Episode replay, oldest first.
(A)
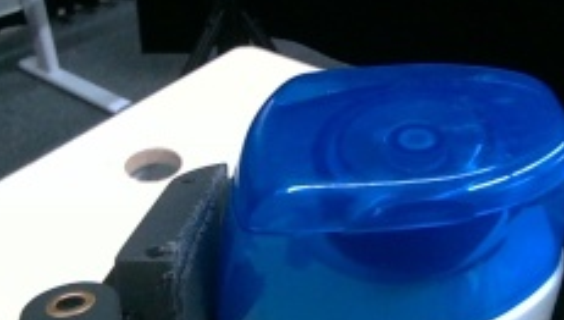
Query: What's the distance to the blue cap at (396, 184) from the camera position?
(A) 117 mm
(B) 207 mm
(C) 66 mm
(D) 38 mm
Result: C
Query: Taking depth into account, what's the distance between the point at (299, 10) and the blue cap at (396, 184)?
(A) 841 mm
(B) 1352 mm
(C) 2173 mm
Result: B
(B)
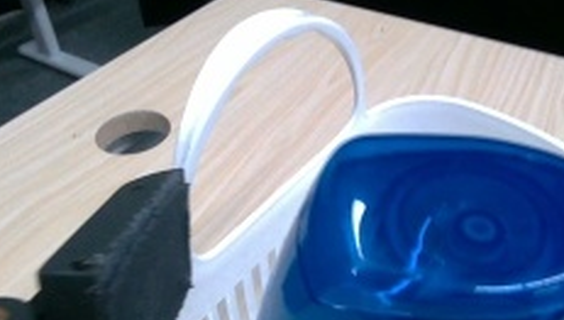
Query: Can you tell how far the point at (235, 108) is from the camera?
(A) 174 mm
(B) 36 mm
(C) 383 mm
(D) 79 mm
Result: C
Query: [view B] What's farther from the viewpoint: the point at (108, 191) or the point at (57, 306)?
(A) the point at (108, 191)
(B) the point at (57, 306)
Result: A
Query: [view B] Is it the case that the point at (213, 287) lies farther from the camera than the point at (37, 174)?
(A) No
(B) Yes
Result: A
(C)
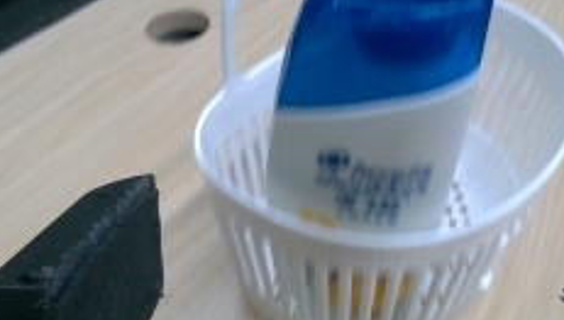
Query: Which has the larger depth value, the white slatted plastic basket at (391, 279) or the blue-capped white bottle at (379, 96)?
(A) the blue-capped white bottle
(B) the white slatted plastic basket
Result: B
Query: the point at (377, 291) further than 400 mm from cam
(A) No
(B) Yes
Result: A
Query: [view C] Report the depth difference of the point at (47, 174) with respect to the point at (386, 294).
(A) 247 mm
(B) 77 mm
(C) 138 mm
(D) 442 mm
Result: C
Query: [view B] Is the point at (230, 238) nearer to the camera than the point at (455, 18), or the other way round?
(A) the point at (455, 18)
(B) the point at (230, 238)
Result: B
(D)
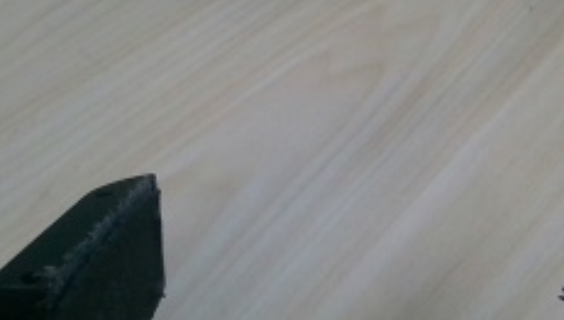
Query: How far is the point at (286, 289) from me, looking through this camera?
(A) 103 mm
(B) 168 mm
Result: B
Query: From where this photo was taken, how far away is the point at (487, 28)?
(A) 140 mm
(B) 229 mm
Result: B
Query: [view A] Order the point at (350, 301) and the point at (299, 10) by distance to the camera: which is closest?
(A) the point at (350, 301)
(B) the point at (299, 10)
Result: A
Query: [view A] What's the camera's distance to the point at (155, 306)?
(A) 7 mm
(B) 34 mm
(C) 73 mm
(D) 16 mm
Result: C
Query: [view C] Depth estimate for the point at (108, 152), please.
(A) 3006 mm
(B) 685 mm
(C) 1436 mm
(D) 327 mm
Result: D
